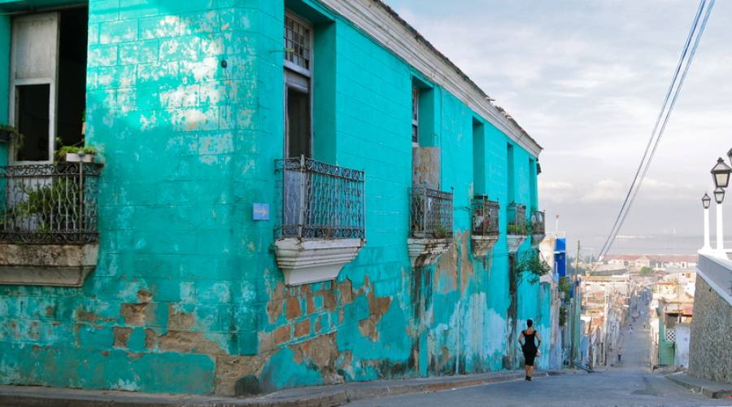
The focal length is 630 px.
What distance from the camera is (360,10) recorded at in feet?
24.6

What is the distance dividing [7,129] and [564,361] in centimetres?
2675

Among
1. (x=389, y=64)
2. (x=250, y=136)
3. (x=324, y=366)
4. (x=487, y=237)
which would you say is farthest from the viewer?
(x=487, y=237)

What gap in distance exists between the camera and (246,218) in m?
5.52

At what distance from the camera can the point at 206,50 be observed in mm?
5645

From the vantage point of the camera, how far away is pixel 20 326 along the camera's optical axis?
20.5 feet

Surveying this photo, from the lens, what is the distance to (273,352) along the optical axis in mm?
5852

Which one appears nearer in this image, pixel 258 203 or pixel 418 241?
pixel 258 203

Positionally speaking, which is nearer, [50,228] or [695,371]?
[50,228]

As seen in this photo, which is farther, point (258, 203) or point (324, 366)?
point (324, 366)

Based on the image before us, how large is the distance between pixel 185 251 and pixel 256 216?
2.42 feet

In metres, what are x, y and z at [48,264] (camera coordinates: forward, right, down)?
(5.86, -2.95, 0.56)

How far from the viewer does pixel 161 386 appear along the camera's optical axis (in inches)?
225

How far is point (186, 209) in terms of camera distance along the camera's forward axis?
5656 millimetres

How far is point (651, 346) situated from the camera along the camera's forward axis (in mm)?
53375

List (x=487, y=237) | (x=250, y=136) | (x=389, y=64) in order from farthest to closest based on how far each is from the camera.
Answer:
(x=487, y=237) → (x=389, y=64) → (x=250, y=136)

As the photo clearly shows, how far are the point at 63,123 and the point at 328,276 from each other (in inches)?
135

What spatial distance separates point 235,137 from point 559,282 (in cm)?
2264

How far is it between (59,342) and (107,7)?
324 centimetres

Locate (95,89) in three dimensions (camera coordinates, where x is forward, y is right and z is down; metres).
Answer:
(6.05, -2.59, -1.10)

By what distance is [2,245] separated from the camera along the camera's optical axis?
596cm

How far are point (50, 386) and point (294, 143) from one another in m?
3.49

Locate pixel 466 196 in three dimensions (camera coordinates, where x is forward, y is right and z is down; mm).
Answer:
(12516, 1991, -137)
